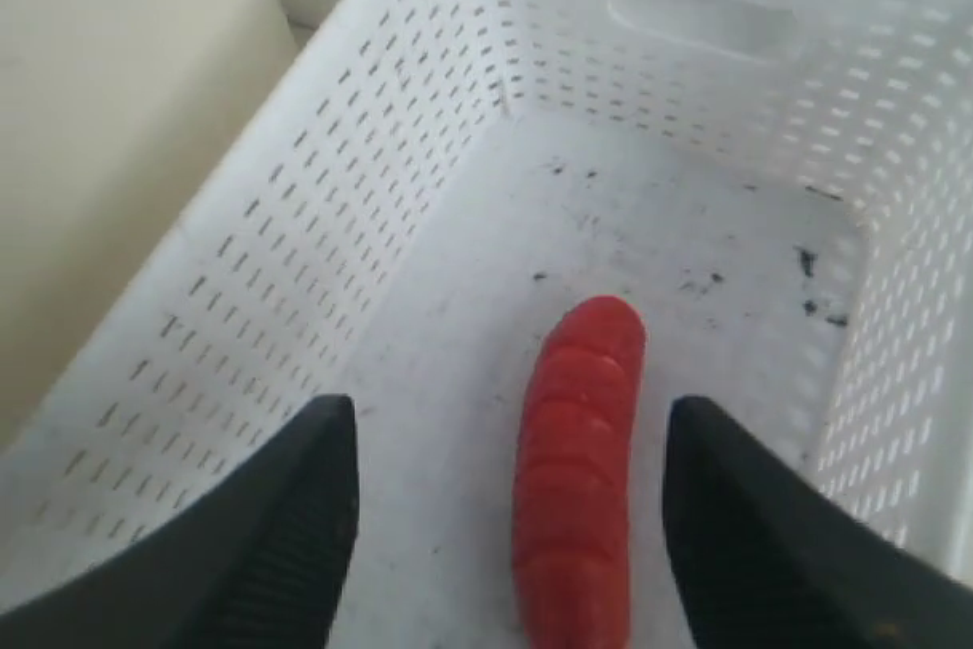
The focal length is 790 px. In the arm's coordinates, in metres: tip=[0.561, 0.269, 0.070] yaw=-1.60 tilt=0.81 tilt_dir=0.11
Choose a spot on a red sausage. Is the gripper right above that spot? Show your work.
Red sausage: at (579, 441)
Spot straight below the gripper: (547, 507)
Gap right in the image ≈ 0.008 m
Gap up in the image ≈ 0.014 m
Image right, in the arm's axes = (cos(yaw), sin(yaw)) = (cos(-1.60), sin(-1.60)) = (-0.029, -1.000)
Image up, in the arm's axes = (-sin(yaw), cos(yaw)) = (1.000, -0.029)
Move = gap right × image right + gap up × image up = 0.008 × (-0.029, -1.000) + 0.014 × (1.000, -0.029) = (0.014, -0.008) m
Target = tip + move = (0.561, 0.269) + (0.014, -0.008) = (0.575, 0.261) m
Distance to move = √(0.014² + (-0.008)²) = 0.016 m
Lined up (within 0.02 m)? 0.016 < 0.02, so yes
